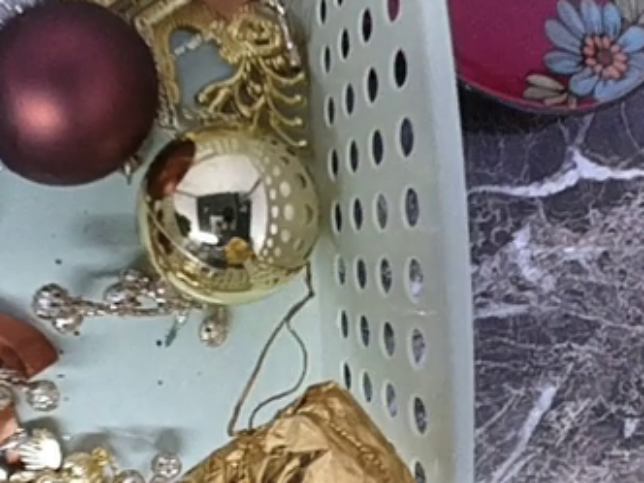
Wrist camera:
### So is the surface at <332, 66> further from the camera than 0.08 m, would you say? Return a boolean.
True

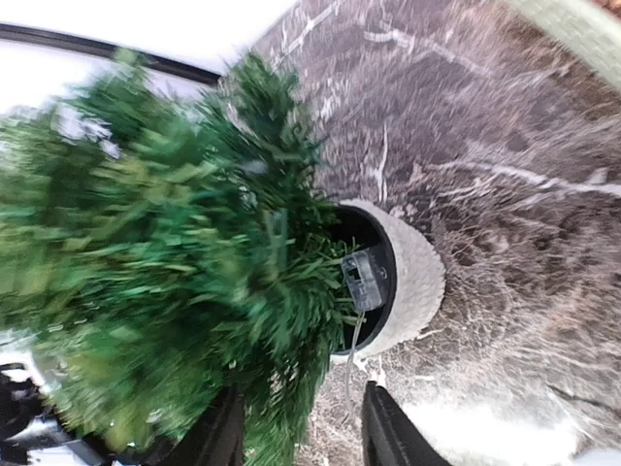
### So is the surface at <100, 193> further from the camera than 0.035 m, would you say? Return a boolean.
True

